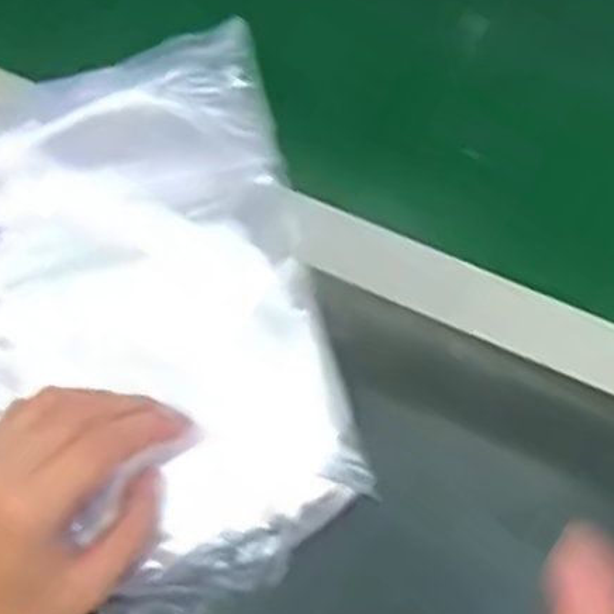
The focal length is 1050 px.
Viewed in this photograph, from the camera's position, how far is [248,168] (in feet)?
1.651

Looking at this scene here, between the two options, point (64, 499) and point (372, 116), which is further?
point (372, 116)

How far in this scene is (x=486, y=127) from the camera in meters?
1.038

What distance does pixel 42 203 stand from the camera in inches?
19.65

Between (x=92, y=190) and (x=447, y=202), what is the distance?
607mm

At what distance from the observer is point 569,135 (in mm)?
1040

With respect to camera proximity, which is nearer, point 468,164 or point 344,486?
point 344,486

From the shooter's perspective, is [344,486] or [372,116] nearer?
[344,486]

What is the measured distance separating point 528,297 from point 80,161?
23.3cm

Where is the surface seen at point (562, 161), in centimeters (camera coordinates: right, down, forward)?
(25.1, -14.5, 104.5)

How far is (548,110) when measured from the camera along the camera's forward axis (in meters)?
1.035

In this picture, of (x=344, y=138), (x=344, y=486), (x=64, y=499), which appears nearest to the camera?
(x=64, y=499)

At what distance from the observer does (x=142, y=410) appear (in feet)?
1.440

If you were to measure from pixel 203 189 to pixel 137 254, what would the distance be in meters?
0.045

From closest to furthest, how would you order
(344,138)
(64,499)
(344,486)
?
(64,499), (344,486), (344,138)

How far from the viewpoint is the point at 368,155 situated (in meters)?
1.024

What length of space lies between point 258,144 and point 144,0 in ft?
1.293

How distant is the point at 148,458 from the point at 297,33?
0.596 m

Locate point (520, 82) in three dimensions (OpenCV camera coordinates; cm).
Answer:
(20.8, -21.9, 102.3)

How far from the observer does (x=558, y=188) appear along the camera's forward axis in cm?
105.1

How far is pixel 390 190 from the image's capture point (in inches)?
41.03

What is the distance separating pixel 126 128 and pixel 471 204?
2.026 feet

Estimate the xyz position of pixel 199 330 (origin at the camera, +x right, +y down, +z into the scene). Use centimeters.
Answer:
(-5.2, 1.1, 50.2)
